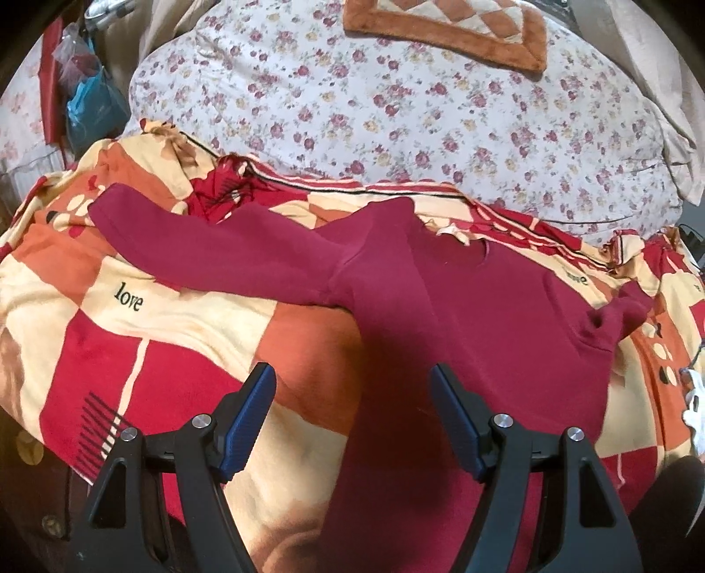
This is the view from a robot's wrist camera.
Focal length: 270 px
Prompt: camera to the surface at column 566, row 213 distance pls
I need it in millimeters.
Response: 396 mm

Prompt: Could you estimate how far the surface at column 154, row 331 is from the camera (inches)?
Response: 8 in

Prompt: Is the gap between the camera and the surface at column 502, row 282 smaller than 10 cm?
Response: no

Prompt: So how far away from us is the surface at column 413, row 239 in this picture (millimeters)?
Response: 322 mm

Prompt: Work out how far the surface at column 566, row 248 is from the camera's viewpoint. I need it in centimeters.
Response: 40 cm

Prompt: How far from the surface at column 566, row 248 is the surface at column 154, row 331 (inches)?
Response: 26 in

